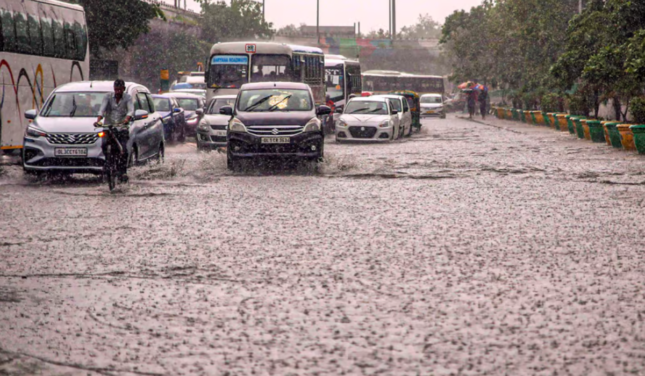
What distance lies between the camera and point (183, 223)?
11383 millimetres

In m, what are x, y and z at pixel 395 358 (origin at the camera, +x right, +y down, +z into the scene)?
(0.39, 0.90, 5.50)

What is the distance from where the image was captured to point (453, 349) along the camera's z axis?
18.6 ft

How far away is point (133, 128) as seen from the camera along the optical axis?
17.4 m

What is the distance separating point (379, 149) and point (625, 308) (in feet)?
67.2

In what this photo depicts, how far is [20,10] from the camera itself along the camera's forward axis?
69.2 ft

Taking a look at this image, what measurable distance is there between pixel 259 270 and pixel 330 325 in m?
2.06

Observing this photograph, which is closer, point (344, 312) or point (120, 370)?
point (120, 370)

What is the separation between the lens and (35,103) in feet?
72.2

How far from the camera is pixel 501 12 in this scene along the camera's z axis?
58.1 meters

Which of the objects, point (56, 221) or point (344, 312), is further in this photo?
point (56, 221)

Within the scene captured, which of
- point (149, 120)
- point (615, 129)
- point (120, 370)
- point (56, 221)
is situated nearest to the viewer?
point (120, 370)

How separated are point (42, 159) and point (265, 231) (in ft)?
22.3

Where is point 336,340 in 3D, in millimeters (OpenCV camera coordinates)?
(78, 868, 5918)

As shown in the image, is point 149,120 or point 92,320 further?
point 149,120

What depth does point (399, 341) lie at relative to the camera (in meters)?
5.88

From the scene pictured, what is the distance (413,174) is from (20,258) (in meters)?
10.6

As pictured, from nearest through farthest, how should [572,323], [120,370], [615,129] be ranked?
1. [120,370]
2. [572,323]
3. [615,129]

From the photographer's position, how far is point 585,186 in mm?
15891

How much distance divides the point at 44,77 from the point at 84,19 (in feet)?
10.4

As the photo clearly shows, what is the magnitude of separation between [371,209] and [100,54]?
2931cm

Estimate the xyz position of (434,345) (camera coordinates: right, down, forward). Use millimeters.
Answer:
(621, 878, 5777)

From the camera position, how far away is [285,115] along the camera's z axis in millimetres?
19297
